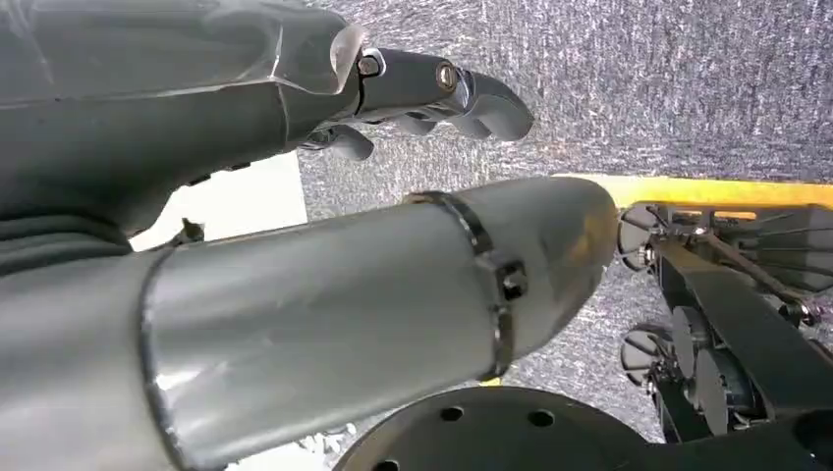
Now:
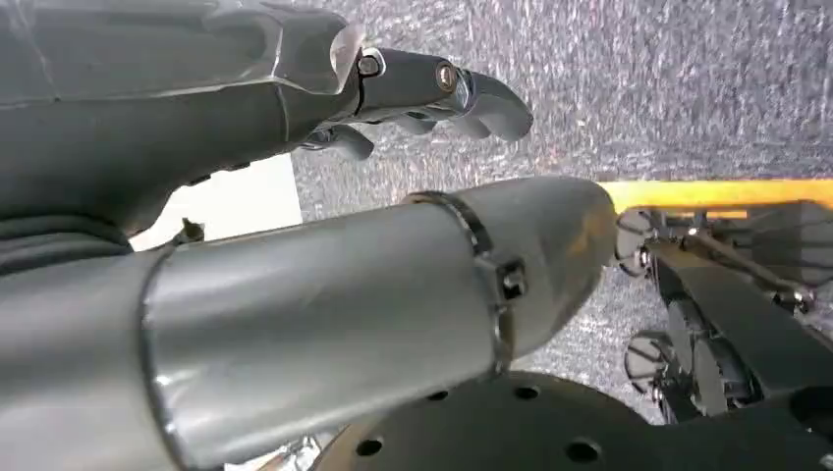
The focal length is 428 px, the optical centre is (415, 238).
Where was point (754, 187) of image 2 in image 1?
[765, 189]
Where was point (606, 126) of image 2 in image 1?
[619, 117]
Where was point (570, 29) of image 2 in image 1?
[588, 15]
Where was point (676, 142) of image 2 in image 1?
[689, 139]
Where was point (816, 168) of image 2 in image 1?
[830, 172]
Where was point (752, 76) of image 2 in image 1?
[774, 74]
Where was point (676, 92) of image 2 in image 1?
[693, 87]
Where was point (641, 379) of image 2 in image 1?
[637, 370]
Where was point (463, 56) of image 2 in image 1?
[475, 37]
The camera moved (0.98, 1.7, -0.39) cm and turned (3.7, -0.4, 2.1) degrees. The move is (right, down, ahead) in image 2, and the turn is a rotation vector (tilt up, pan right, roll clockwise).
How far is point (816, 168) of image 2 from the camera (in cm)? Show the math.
In image 1: (830, 172)
Lens distortion: small
Corrected for the turn = (830, 172) rotated by (-3.7, 0.4, -2.1) degrees = (830, 185)
Disparity in y = 185 - 168 = 17 px
Pixels from centre = 185 - 238 = -53 px
Depth = (focal length * move down - pixels from centre * move ahead) / disparity = (428 * 1.7 - (-53) * (-0.39)) / 17 = (727.6 - 20.67) / 17 = 706.93 / 17 = 41.6 cm
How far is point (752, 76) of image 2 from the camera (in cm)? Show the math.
In image 1: (774, 74)
Lens distortion: small
Corrected for the turn = (774, 74) rotated by (-3.7, 0.4, -2.1) degrees = (765, 91)
Disparity in y = 91 - 76 = 15 px
Pixels from centre = 91 - 238 = -147 px
Depth = (focal length * move down - pixels from centre * move ahead) / disparity = (428 * 1.7 - (-147) * (-0.39)) / 15 = (727.6 - 57.33) / 15 = 670.27 / 15 = 44.7 cm
